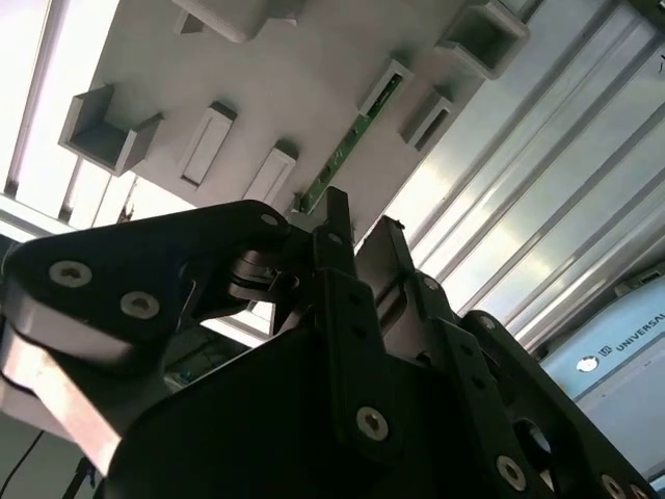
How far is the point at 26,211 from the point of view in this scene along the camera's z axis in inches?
12.19

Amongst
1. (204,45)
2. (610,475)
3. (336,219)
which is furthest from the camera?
(204,45)

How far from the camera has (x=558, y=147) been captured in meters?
0.283

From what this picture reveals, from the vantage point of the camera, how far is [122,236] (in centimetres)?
8.5

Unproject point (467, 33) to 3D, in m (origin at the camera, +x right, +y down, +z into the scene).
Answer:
(0.079, -0.124, 0.237)

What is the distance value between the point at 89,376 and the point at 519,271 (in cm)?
33.1

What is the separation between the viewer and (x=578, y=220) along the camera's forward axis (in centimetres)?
31.2

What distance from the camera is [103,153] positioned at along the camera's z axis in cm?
24.9

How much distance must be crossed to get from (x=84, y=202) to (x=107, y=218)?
2.0 centimetres

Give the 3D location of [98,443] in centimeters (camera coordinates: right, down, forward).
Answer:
(-3.7, 3.1, 6.5)

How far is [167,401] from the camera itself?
0.063 metres

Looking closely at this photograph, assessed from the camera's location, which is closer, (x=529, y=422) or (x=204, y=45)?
(x=529, y=422)

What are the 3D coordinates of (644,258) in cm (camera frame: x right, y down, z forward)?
(25.3, 1.0, 32.8)

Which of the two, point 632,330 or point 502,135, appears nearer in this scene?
point 502,135

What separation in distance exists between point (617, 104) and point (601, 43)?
0.043m

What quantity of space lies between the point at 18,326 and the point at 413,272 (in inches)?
3.95

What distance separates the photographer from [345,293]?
0.304 ft

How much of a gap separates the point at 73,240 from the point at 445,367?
0.080 metres

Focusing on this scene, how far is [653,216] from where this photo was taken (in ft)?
1.018

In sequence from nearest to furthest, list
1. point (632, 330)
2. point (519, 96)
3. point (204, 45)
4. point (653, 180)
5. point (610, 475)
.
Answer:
point (610, 475)
point (204, 45)
point (519, 96)
point (653, 180)
point (632, 330)

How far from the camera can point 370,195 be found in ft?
0.970

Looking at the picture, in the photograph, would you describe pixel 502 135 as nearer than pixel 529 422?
No

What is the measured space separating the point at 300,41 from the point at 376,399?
23.1cm
